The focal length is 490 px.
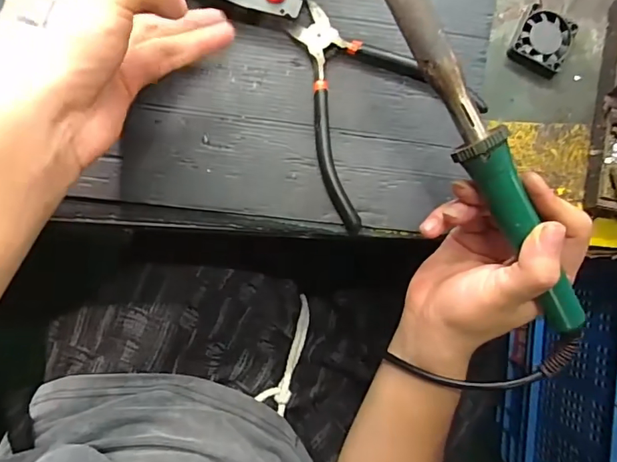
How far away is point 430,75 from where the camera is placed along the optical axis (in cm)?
26.6

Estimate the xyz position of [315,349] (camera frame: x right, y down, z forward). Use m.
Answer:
(0.007, 0.117, 0.471)

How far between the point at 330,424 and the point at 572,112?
0.34 meters

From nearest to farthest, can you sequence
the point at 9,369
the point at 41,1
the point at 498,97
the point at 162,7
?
the point at 41,1
the point at 162,7
the point at 498,97
the point at 9,369

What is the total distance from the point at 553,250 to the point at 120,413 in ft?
1.11

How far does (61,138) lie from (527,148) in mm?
309

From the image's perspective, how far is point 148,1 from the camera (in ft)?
0.78

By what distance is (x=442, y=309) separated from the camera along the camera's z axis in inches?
11.85

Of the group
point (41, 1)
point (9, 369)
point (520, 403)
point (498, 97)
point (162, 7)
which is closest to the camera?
point (41, 1)

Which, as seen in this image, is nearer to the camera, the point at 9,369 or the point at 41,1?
the point at 41,1

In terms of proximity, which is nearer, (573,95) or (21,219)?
(21,219)

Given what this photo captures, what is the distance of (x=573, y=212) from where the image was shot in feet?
0.91

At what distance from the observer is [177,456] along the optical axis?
0.37m

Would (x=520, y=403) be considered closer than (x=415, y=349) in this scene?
No

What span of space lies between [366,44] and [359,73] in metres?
0.02

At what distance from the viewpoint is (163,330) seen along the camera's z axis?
1.418 feet

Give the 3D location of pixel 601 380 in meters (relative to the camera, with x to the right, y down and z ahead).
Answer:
(0.390, 0.200, 0.630)

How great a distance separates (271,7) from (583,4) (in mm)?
239

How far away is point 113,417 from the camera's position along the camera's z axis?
15.18 inches

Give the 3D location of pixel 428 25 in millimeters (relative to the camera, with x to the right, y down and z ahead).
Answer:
(63, -107, 257)

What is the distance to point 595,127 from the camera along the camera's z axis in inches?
14.22

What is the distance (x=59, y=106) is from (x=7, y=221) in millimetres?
58

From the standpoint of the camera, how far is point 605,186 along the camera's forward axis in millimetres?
348
